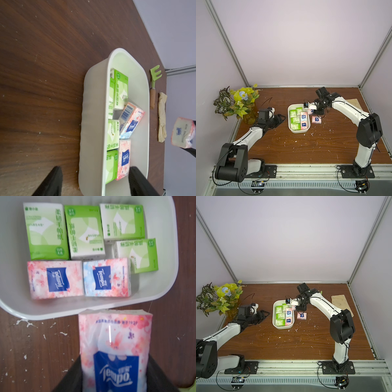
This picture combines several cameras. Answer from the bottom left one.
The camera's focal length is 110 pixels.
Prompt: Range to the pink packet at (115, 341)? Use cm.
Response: 6.6 cm

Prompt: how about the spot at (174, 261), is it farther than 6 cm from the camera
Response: yep

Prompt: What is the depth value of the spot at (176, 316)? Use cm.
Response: 24.6 cm

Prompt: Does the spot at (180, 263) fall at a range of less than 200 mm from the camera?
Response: nope

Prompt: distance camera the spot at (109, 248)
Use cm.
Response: 20.7 cm

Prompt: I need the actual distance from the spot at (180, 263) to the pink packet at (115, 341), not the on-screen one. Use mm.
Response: 271 mm

